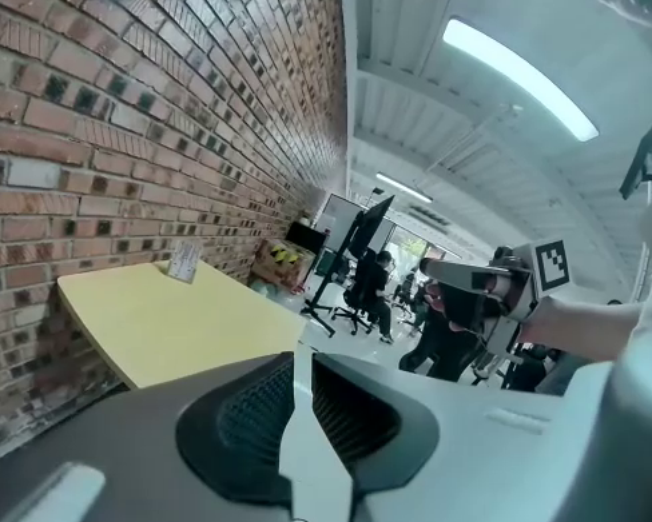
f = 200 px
(1) The spot at (413, 162) is how far from the camera in m? Reply in plain English.
Solution: Looking through the camera, the spot at (413, 162) is about 3.06m away.
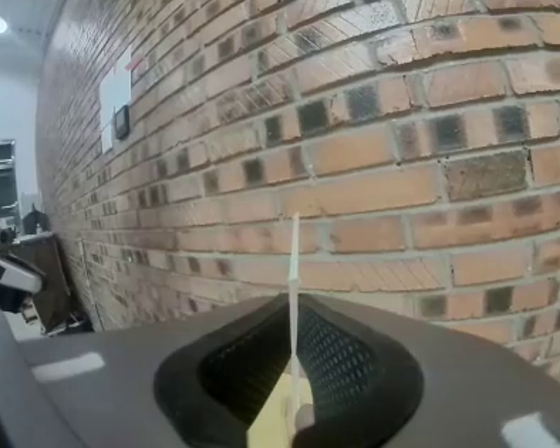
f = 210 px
(2) The spot at (230, 154) is how far from the camera in m? Reply in plain English.
Solution: Looking through the camera, the spot at (230, 154) is about 0.37m away.
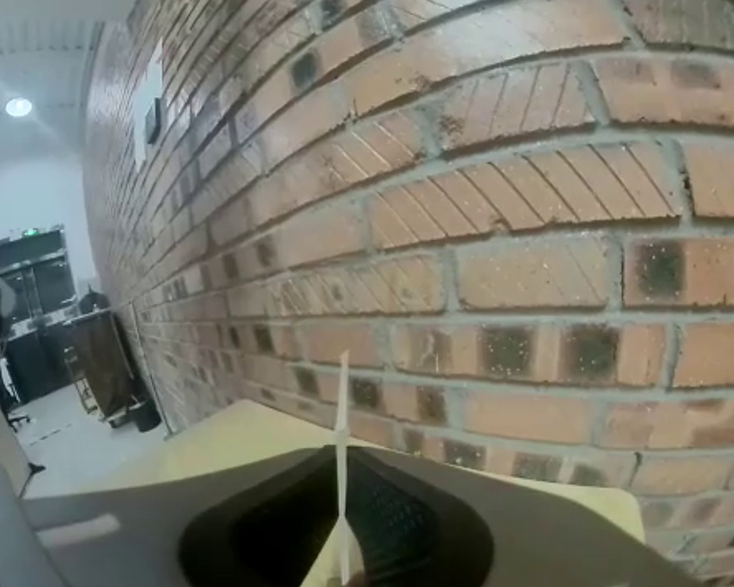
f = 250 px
(3) The spot at (159, 323) is how far from the camera in m? Reply in plain English.
Solution: Looking through the camera, the spot at (159, 323) is about 0.74m away.
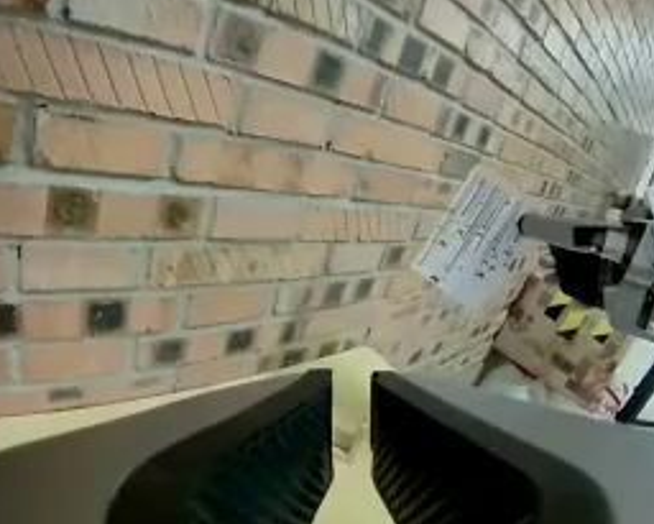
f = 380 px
(4) The spot at (14, 382) is how far from the camera in m? Reply in plain English.
Solution: Looking through the camera, the spot at (14, 382) is about 0.35m away.
